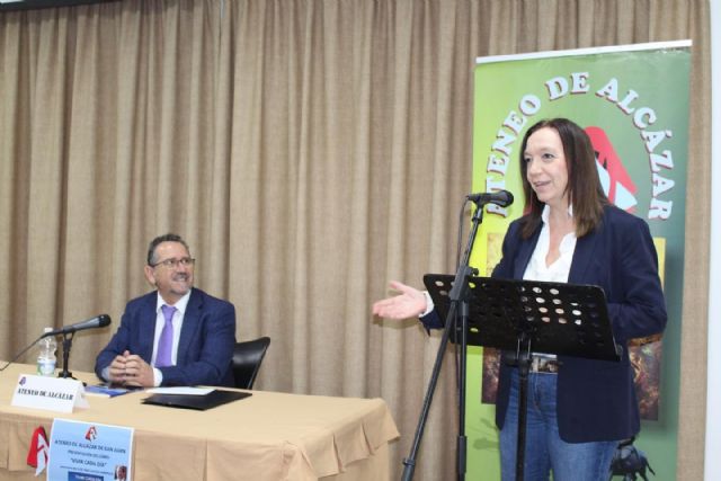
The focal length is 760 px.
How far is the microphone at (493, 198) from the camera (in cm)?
230.9
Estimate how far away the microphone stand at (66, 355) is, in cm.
330.2
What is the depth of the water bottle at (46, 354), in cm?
345.5
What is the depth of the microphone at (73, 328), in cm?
329.3
